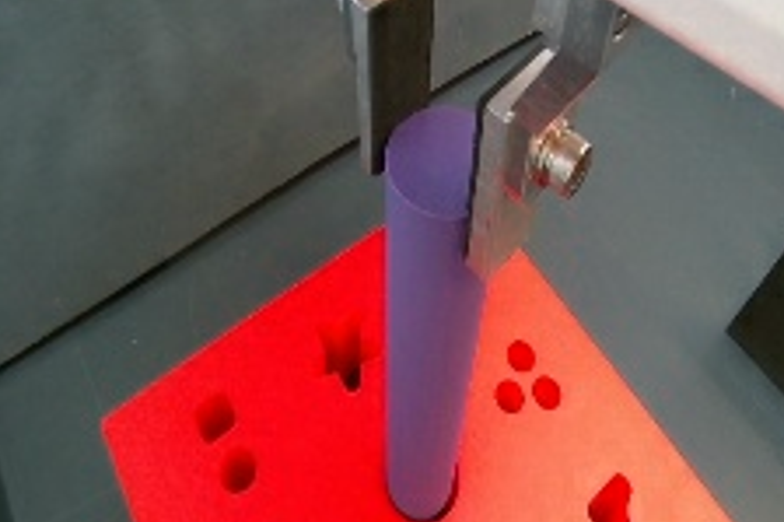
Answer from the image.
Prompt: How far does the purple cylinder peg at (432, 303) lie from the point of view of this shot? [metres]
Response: 0.155 m

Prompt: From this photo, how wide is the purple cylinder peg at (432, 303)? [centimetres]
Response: 2.7 cm

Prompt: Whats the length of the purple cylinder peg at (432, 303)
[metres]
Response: 0.147 m

